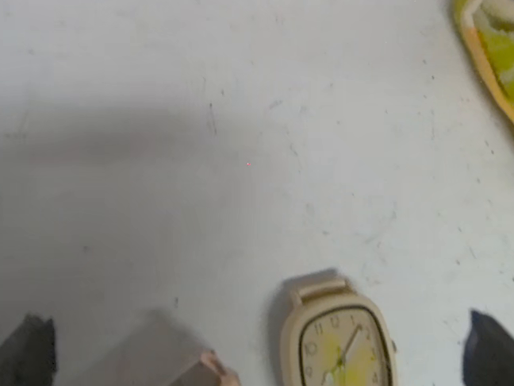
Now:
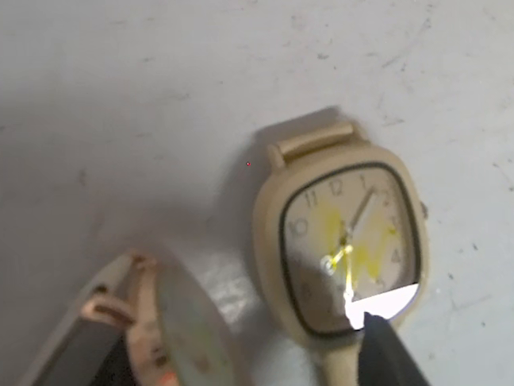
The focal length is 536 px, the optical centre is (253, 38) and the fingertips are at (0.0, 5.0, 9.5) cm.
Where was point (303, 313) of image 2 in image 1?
out of view
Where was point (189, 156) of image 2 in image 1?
[241, 293]
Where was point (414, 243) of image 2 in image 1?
[387, 370]
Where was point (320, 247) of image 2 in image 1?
[325, 365]
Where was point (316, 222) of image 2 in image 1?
[322, 346]
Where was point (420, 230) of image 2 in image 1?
[392, 361]
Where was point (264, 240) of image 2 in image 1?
[288, 355]
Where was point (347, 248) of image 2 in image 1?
[342, 367]
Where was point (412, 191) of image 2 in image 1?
[386, 331]
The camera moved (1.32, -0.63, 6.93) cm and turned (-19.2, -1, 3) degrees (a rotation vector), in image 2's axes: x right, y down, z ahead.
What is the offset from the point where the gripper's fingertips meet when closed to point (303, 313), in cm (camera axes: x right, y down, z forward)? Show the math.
Match in image 1: out of view, so can't triangulate
Depth by eye: about 9.7 cm
Right of the camera: about 0.9 cm
Down from the camera: about 4.7 cm
From the fingertips = (right, down, depth) - fingertips = (0.9, 4.7, 9.7) - (0.0, 5.0, 9.5) = (0.9, -0.3, 0.2) cm
Between the fingers? yes
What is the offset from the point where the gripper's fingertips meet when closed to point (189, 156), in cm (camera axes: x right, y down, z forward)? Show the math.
Match in image 1: (241, 293)
Lens distortion: small
With the camera's turn undone = (241, 293) rotated by (19.2, 1, -3) degrees = (259, 97)
Parallax in x = 259 - 189 = 70 px
Pixels from centre = 259 - 253 = 6 px
Depth = (focal length * move right - pixels from centre * move ahead) / parallax = (536 * 1.32 - 6 * 6.93) / 70 = (707.52 - 41.58) / 70 = 665.94 / 70 = 9.5 cm
Right of the camera = (x - centre x) * depth / focal length = (189 - 253) * 9.5 / 536 = -1.1 cm
Down from the camera = (y - centre y) * depth / focal length = (156 - 38) * 9.5 / 536 = 2.1 cm
From the fingertips = (right, down, depth) - fingertips = (-1.1, 2.1, 9.5) - (0.0, 5.0, 9.5) = (-1.1, -2.9, 0.0) cm
Between the fingers? no
